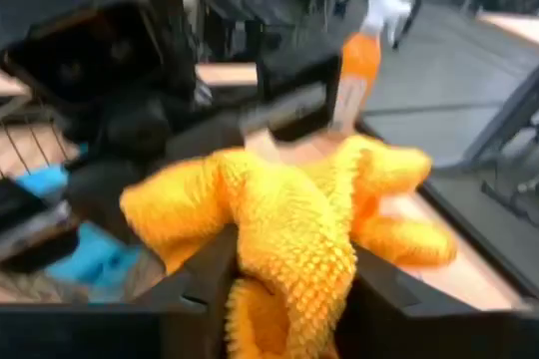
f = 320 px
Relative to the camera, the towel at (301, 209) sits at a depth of 81 millimeters.
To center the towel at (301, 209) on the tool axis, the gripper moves 2 millimeters to the right and 21 millimeters up.
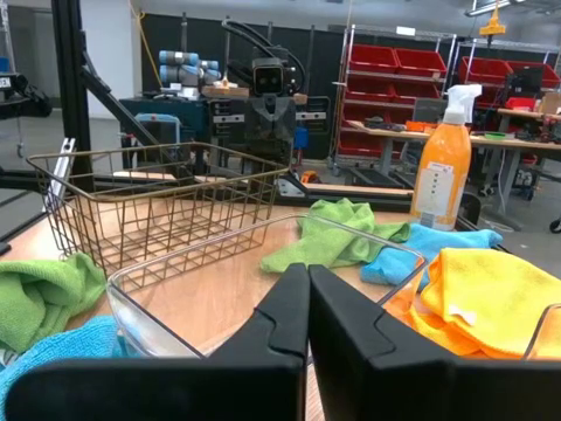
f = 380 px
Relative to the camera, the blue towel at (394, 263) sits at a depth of 511 millimeters.
